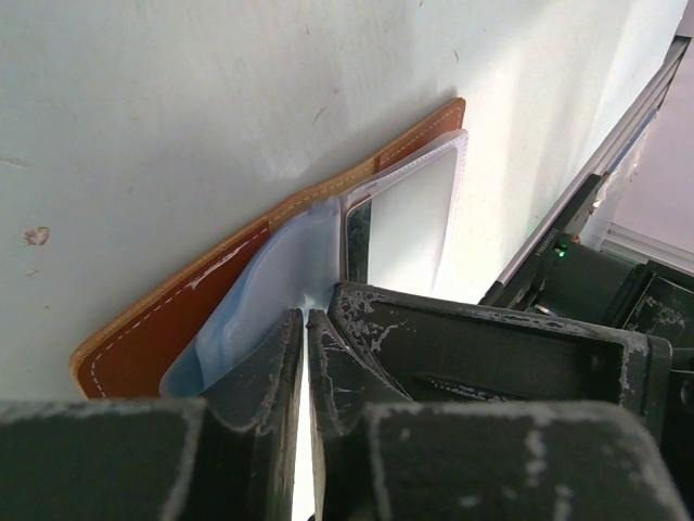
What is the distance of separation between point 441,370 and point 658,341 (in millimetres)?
52

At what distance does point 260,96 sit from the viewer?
0.10m

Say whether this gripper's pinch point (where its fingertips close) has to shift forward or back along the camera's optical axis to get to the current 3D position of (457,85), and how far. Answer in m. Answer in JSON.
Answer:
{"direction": "forward", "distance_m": 0.027}

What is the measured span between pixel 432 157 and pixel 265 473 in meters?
0.15

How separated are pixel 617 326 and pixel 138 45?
15.46 inches

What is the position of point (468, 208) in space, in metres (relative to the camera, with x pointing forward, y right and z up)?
(0.244, 0.061, 0.026)

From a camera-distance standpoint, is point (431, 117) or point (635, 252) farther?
point (635, 252)

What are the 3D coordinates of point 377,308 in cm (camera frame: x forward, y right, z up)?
(14.3, 0.9, -1.5)

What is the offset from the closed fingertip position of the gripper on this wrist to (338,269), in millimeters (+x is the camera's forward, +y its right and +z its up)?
(1, 12, 15)

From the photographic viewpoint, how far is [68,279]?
0.09 metres

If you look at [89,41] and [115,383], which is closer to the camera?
[89,41]

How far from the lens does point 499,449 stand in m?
0.03

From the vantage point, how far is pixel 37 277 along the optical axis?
0.268ft

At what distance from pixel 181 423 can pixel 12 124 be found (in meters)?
0.06

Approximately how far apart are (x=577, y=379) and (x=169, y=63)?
0.406ft

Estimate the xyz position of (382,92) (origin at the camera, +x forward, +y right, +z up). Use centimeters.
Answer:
(14.1, 1.0, 5.0)

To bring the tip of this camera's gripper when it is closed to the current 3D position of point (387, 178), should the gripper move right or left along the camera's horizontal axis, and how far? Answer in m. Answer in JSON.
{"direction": "right", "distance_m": 0.028}

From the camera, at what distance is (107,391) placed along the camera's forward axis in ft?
0.34

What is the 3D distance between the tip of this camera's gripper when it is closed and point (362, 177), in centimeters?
4.9

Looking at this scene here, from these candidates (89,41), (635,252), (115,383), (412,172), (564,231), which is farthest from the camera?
(635,252)

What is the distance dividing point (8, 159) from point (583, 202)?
441mm

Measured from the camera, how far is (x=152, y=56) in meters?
0.08

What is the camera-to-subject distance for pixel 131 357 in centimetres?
10.4

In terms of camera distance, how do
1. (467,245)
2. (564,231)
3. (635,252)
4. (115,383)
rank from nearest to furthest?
1. (115,383)
2. (467,245)
3. (564,231)
4. (635,252)

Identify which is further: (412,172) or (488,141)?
(488,141)

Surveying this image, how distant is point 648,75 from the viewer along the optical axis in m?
0.46

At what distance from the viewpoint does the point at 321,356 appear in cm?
10.0
